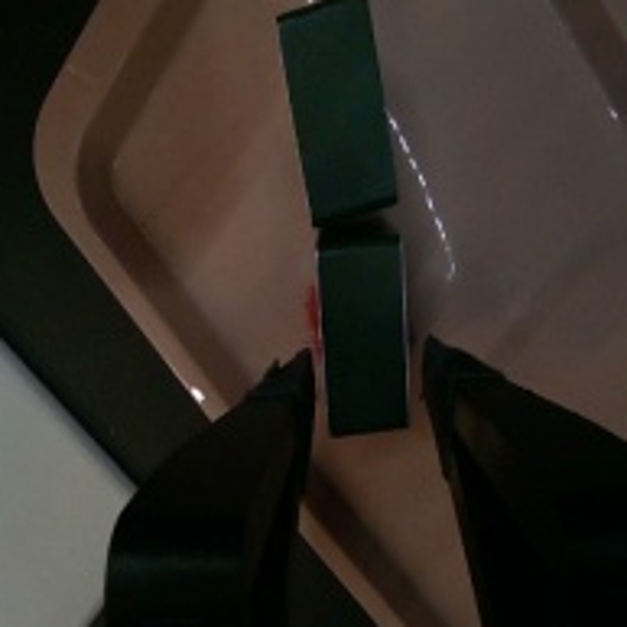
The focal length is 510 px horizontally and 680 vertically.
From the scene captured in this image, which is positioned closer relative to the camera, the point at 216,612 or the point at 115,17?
the point at 216,612

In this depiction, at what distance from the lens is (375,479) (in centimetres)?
16.4

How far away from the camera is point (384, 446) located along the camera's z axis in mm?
163

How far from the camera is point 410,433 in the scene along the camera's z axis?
16.2cm

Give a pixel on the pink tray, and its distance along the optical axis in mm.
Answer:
(544,157), 151 mm

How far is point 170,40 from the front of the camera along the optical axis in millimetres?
141

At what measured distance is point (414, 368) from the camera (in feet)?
0.52

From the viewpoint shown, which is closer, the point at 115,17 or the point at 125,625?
the point at 125,625

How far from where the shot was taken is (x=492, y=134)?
15.0 centimetres

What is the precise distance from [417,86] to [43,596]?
0.552 ft

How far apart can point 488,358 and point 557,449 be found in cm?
7.8

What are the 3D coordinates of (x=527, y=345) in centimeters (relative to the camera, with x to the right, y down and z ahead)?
(6.9, 0.8, 15.9)

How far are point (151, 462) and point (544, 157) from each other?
142mm

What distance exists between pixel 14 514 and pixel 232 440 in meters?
0.11

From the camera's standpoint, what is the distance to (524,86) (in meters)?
0.15

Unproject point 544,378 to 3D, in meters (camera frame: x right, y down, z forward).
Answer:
(0.075, 0.016, 0.160)

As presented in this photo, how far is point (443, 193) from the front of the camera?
0.498 ft

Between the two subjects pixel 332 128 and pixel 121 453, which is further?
pixel 121 453
